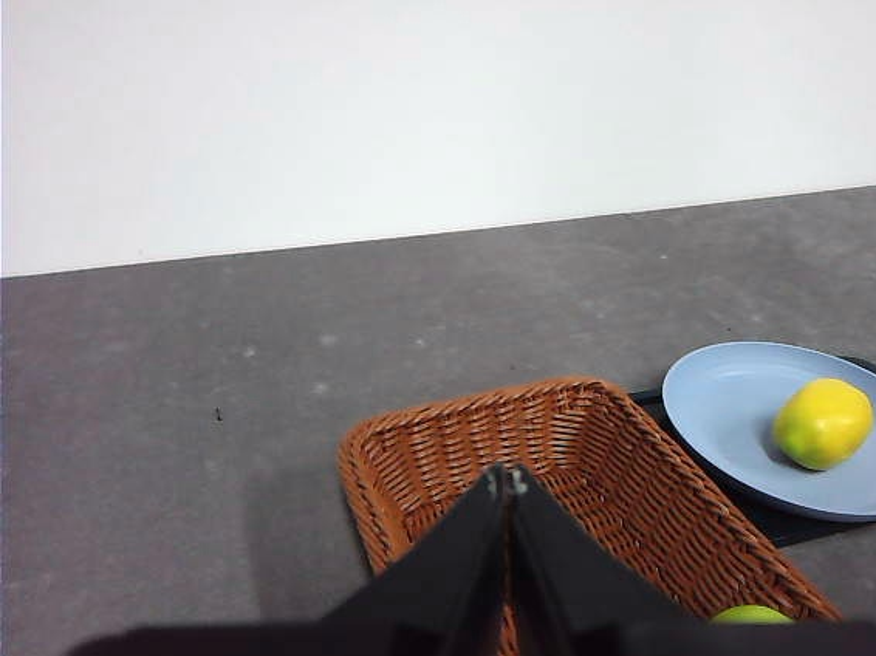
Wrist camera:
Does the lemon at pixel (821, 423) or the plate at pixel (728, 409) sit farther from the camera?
The plate.
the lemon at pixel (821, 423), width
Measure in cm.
6.7 centimetres.
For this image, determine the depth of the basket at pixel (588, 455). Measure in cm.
47.7 centimetres.
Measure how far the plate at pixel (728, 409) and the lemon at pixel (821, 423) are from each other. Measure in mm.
89 millimetres.
